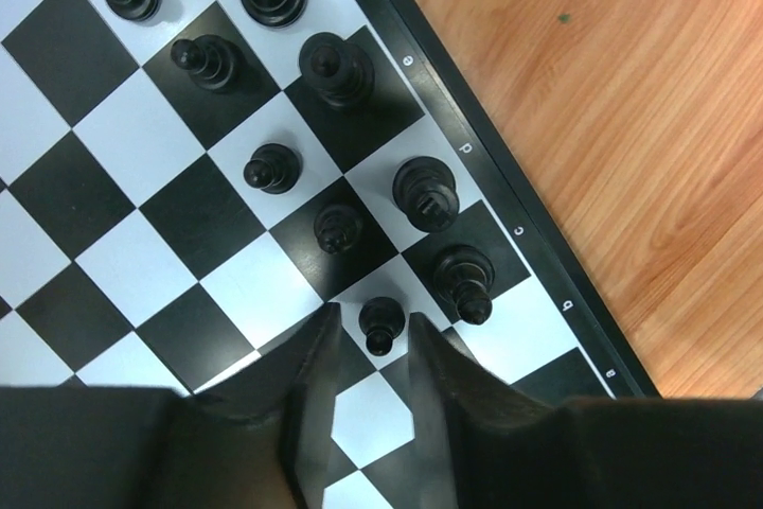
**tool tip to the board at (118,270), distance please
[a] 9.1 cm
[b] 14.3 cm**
a

